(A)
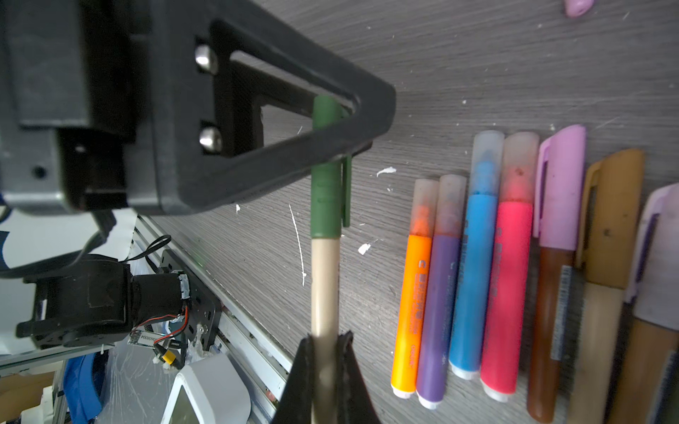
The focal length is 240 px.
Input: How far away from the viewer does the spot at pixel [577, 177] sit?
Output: It's 115 mm away.
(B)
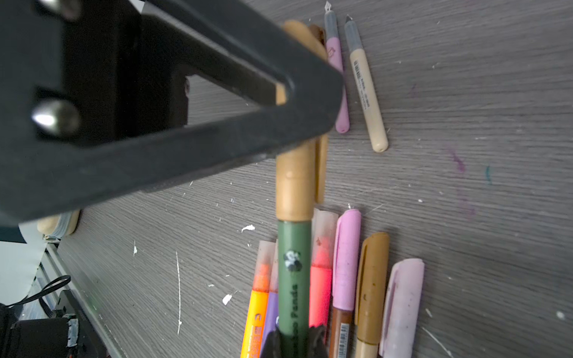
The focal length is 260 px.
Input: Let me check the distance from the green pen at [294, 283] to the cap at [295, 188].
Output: Approximately 27 mm.
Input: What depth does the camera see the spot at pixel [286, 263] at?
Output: Roughly 75 mm from the viewpoint.
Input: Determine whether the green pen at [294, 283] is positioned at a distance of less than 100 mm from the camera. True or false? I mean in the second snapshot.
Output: true
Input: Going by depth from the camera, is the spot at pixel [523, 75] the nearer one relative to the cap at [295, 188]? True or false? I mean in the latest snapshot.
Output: false
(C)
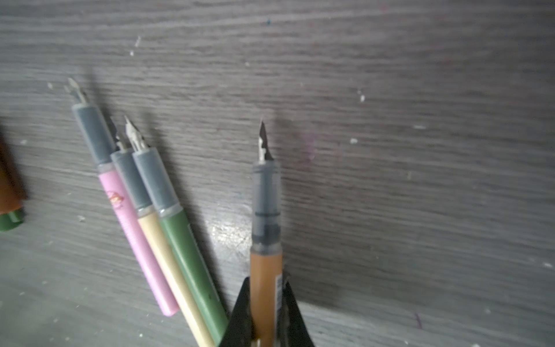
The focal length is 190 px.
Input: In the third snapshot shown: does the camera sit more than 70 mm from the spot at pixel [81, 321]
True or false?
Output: true
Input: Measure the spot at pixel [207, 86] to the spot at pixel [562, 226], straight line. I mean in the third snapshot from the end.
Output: Around 161 mm, point to point.
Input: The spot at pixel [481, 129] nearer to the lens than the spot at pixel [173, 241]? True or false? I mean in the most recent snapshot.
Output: true
